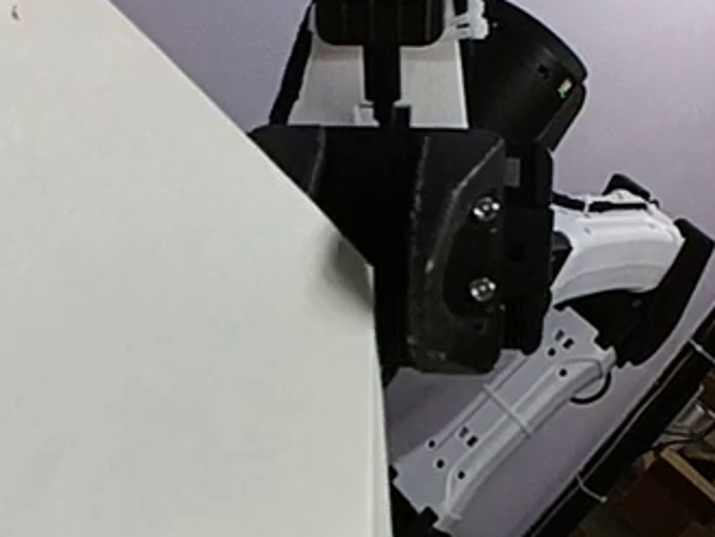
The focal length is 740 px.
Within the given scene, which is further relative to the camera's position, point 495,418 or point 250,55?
point 250,55

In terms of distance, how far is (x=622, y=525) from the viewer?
3.450 meters

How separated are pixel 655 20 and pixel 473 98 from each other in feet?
1.575

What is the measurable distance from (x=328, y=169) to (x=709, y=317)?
664mm

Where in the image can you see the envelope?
(16, 429)

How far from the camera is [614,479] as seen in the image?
784 mm

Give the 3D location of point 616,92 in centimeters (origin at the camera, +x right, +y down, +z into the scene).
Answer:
(24.7, -17.5, 67.9)

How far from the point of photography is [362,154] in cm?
20.6

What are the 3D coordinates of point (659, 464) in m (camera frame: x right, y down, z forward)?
(1.559, 0.976, 3.509)

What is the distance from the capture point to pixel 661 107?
0.681m

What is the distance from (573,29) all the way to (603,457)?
0.461 m

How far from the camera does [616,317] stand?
53.1 cm

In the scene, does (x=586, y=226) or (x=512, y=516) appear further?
(x=512, y=516)

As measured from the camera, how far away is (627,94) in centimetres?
68.0

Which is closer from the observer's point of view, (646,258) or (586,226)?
(586,226)

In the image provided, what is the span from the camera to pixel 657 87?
676 mm

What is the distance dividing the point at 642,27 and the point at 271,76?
1.167ft

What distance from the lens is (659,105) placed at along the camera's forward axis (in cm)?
68.1
